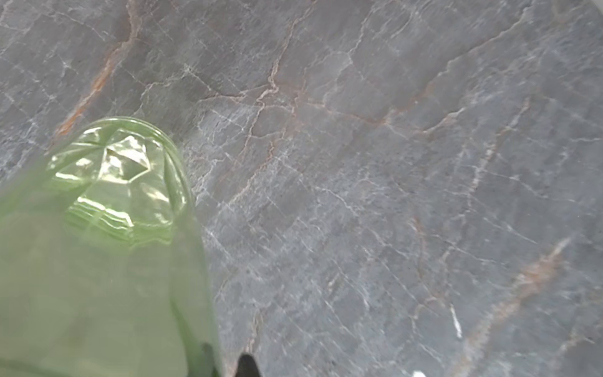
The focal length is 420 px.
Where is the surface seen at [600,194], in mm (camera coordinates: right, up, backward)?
(150, 0, -249)

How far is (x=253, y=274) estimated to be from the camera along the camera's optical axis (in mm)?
240

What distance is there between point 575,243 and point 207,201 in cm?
19.3

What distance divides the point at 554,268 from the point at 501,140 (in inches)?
2.55

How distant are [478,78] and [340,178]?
92mm

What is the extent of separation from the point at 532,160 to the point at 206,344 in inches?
7.75

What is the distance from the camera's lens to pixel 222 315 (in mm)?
238

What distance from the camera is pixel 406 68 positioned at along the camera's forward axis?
24.7 cm

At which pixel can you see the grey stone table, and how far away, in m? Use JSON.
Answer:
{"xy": [393, 146], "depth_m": 0.245}

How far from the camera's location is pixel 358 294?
0.795 feet

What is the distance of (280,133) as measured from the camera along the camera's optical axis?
0.24 meters

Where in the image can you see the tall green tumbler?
(38, 309)

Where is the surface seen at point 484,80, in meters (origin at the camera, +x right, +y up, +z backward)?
(0.098, 0.057, -0.248)

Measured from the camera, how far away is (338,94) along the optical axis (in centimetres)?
24.5

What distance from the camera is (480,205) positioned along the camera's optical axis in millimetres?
246

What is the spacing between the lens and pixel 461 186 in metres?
0.25
